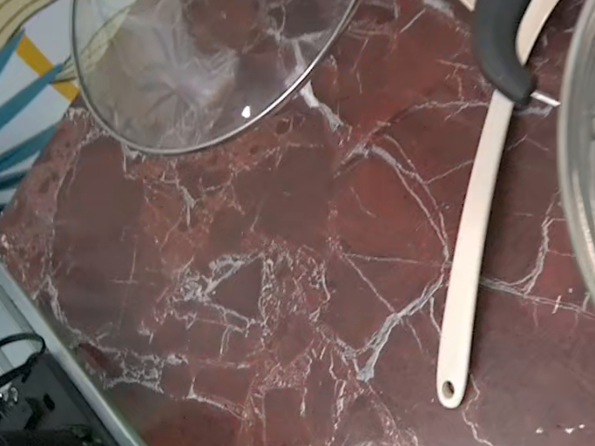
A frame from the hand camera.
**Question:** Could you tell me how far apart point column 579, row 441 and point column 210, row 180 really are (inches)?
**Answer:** 12.2 in.

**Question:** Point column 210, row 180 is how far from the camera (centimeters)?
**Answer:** 46.7 cm.

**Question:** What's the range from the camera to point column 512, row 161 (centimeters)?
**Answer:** 32.6 cm.

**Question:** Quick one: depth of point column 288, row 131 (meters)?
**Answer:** 0.436 m.

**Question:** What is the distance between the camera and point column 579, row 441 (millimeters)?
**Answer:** 266 mm.

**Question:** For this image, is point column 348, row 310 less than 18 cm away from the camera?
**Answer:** No.

